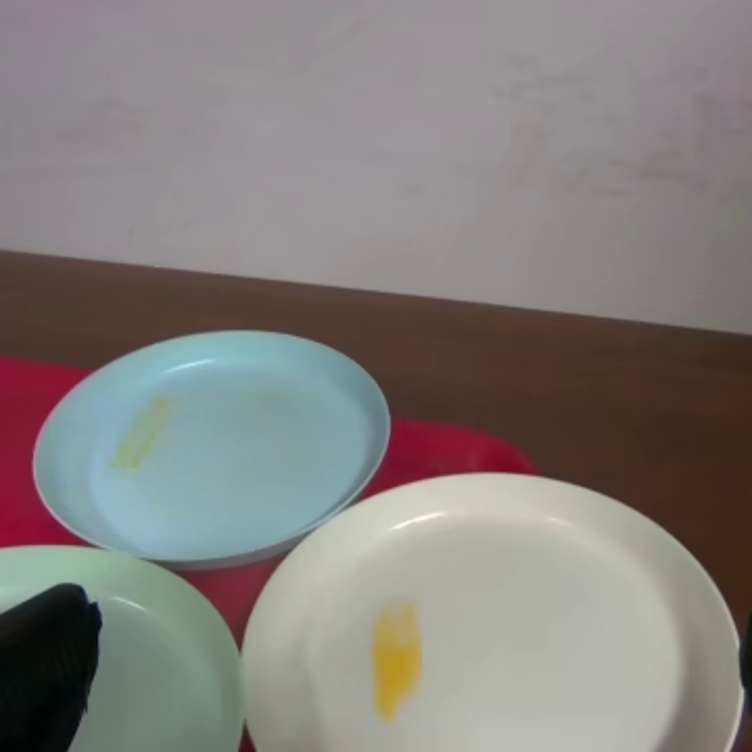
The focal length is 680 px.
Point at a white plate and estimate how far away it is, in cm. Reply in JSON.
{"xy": [489, 617], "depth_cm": 28.6}
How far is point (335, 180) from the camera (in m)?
0.590
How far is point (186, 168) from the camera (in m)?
0.601
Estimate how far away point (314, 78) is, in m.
0.551
